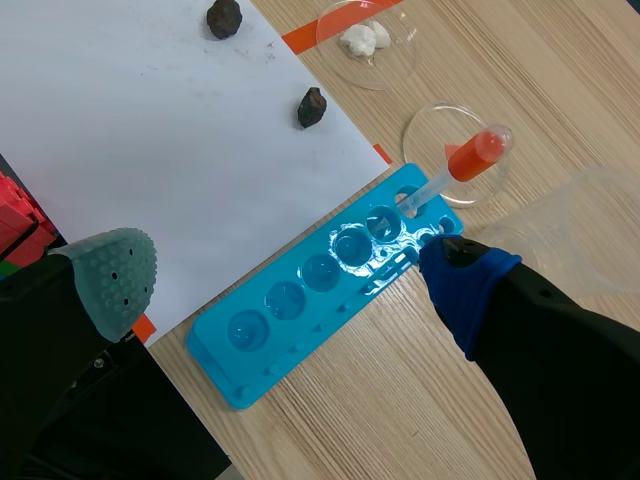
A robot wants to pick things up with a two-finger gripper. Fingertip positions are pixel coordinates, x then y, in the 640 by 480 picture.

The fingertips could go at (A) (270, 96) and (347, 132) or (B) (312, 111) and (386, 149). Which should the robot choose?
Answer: A

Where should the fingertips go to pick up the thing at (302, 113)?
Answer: [[283, 107], [335, 117]]

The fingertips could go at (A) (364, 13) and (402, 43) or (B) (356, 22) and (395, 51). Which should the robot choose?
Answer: B

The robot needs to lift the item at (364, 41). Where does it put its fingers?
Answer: [[342, 72], [384, 14]]

